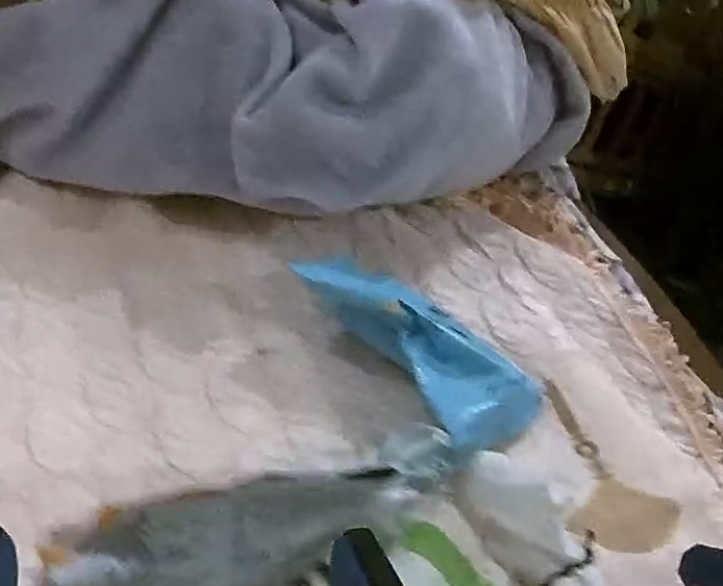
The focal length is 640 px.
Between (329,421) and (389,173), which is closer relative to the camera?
(329,421)

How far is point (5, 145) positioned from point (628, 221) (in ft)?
4.69

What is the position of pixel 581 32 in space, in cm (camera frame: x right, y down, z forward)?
(17.0, -18.8, 42.3)

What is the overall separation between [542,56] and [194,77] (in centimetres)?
23.8

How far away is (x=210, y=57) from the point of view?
30.9 centimetres

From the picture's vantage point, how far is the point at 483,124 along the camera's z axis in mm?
354

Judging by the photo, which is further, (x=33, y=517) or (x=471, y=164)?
(x=471, y=164)

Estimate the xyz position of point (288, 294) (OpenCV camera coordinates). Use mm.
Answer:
(-38, 1, 335)

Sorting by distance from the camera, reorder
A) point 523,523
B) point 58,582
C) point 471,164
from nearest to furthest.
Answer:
point 58,582 < point 523,523 < point 471,164

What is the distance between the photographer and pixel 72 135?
31.2 cm

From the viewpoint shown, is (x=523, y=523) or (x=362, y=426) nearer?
(x=523, y=523)

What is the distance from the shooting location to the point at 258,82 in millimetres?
302

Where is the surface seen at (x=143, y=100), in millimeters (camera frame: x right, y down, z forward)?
(-107, -103, 310)

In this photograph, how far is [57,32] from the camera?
279 mm

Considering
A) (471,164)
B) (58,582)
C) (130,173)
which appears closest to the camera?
(58,582)

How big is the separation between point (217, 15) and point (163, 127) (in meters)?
0.07

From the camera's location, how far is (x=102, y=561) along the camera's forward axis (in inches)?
5.40

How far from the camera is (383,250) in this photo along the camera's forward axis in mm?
377

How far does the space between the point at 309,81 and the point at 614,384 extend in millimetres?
230

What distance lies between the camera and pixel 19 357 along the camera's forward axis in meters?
0.26

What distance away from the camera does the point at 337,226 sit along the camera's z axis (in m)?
0.38

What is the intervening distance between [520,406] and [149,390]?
0.17 metres

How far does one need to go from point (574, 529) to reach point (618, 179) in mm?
1234
